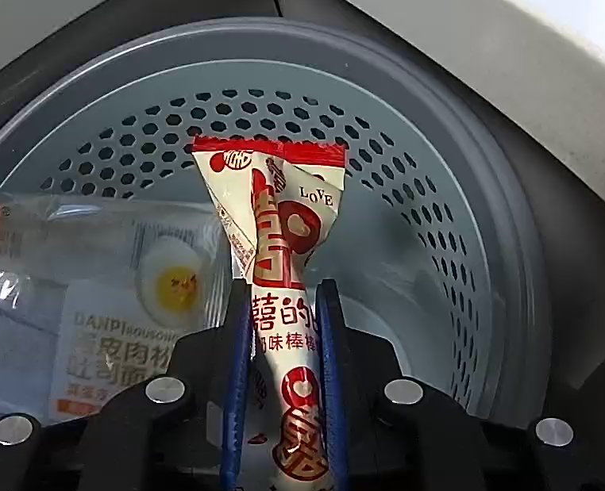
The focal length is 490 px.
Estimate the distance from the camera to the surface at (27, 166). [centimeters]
22.2
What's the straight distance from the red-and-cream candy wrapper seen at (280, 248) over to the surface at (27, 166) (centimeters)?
17.6
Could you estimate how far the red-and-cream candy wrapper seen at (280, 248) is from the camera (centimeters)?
11.9
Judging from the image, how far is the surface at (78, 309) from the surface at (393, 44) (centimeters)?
15.1
